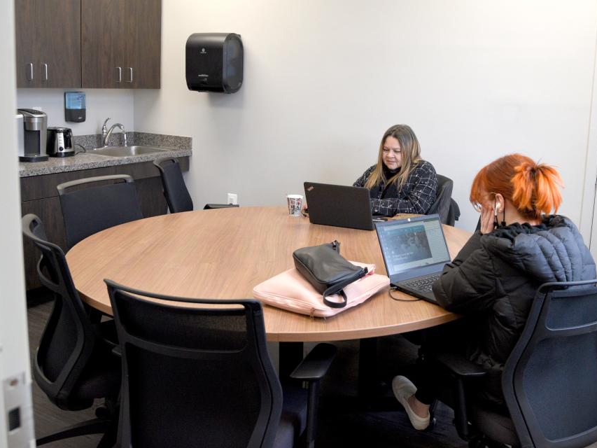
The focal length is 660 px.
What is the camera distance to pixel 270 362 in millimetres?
1680

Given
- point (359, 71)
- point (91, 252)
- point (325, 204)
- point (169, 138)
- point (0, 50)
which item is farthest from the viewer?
point (169, 138)

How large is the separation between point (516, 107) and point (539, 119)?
0.16 m

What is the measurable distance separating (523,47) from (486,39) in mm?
233

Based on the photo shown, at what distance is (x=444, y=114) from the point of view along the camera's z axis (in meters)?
4.18

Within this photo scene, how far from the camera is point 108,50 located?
4.83m

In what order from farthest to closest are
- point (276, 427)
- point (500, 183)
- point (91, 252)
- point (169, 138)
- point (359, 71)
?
1. point (169, 138)
2. point (359, 71)
3. point (91, 252)
4. point (500, 183)
5. point (276, 427)

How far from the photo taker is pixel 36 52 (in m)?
4.28

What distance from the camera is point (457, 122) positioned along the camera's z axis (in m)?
4.14

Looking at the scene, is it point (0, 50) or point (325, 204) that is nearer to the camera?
point (0, 50)

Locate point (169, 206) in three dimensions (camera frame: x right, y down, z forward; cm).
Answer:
(-74, -10, 379)

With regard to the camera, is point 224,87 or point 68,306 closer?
point 68,306

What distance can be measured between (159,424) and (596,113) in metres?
3.01

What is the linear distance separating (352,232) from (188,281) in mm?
1026

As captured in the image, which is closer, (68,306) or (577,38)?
(68,306)

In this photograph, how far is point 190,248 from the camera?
2.75 meters

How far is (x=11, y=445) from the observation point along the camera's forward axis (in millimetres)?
766

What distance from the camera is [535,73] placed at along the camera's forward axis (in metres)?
3.84

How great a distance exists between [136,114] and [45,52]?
1300 mm

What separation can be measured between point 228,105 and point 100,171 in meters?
1.12

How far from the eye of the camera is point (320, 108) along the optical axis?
4678 mm

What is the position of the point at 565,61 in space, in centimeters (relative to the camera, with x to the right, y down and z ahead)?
(152, -92, 374)

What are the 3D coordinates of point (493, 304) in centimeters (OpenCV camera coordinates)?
(59, 24, 199)
